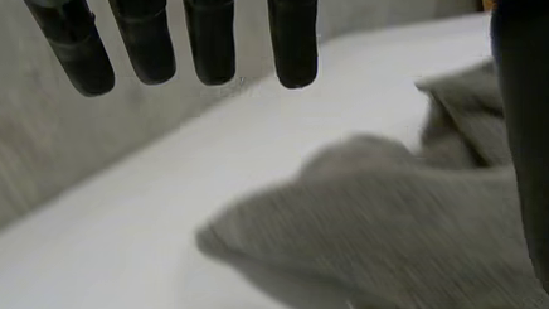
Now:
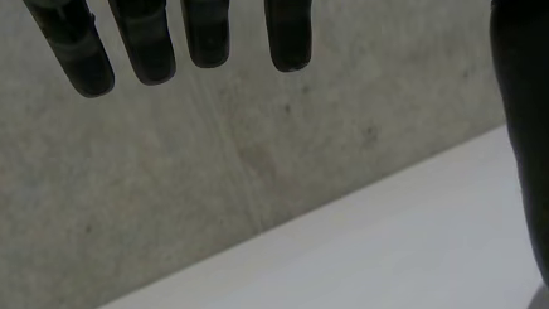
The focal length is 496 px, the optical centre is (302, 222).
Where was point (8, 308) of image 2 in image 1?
out of view
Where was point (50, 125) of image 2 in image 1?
out of view
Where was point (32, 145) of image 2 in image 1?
out of view
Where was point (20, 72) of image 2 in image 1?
out of view
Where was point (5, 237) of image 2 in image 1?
out of view
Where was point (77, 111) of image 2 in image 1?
out of view
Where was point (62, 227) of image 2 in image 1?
out of view
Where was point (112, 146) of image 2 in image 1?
out of view
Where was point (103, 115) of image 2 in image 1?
out of view
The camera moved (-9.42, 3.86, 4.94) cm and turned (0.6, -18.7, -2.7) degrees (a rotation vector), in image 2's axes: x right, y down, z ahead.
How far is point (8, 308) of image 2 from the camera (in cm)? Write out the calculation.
Match in image 1: out of view, so can't triangulate
Estimated depth ≈ 58.0 cm
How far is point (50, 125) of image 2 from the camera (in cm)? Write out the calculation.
Match in image 1: out of view, so can't triangulate
Estimated depth ≈ 56.7 cm
